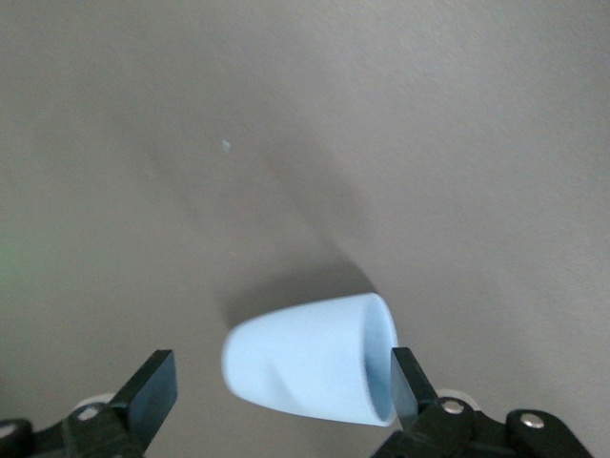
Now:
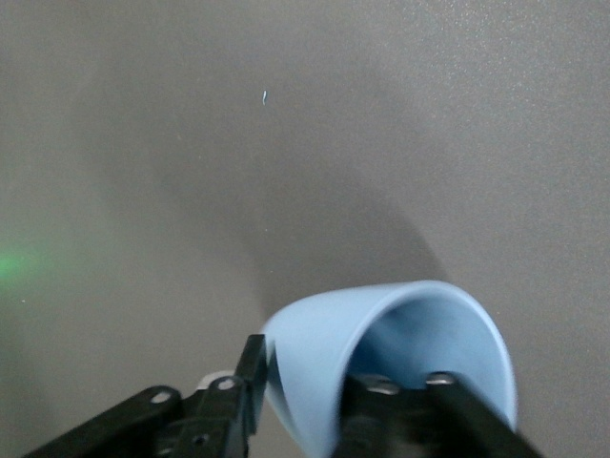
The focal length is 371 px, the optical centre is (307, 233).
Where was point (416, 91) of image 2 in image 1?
[341, 151]
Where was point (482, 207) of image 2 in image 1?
[388, 236]
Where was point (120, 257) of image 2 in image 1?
[102, 271]
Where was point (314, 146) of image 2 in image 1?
[267, 187]
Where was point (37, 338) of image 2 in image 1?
[21, 343]
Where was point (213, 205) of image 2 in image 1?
[186, 229]
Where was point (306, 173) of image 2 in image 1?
[262, 207]
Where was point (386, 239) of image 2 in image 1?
[324, 257]
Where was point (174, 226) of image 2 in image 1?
[152, 246]
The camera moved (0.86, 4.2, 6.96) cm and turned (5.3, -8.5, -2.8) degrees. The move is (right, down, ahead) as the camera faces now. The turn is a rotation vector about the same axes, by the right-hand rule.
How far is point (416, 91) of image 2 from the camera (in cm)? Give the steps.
Same point in image 1: (341, 151)
Lens distortion: small
Without the rotation = (341, 151) rotated by (-5.3, 8.5, 2.8) degrees = (400, 188)
Disparity in y = 188 - 91 = 97 px
Pixels from centre = 188 - 233 = -45 px
Depth = (focal length · move down - pixels from centre · move ahead) / disparity = (371 · 4.2 - (-45) · 6.96) / 97 = (1558.2 - (-313.2)) / 97 = 1871.4 / 97 = 19.3 cm
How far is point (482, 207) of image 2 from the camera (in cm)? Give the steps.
Same point in image 1: (388, 236)
Lens distortion: small
Without the rotation = (388, 236) rotated by (-5.3, 8.5, 2.8) degrees = (448, 277)
Disparity in y = 277 - 207 = 70 px
Pixels from centre = 277 - 233 = 44 px
Depth = (focal length · move down - pixels from centre · move ahead) / disparity = (371 · 4.2 - 44 · 6.96) / 70 = (1558.2 - 306.24) / 70 = 1251.96 / 70 = 17.9 cm
